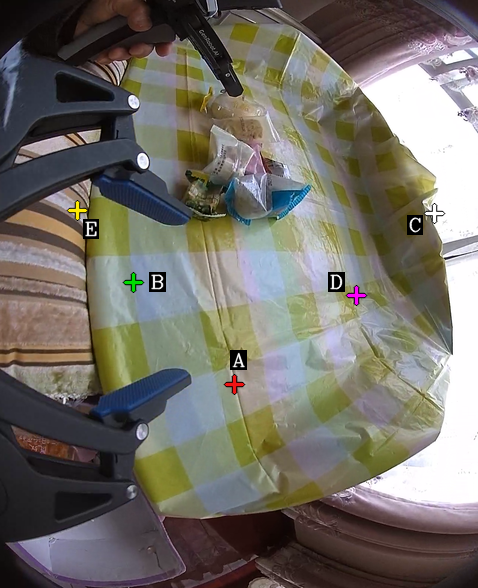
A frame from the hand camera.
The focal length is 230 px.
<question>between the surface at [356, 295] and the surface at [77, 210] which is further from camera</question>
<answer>the surface at [356, 295]</answer>
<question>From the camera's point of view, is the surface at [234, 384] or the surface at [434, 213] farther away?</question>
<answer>the surface at [434, 213]</answer>
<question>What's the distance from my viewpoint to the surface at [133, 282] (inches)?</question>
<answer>about 6.9in</answer>
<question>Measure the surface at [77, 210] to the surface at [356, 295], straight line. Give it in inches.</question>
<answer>about 16.0in</answer>
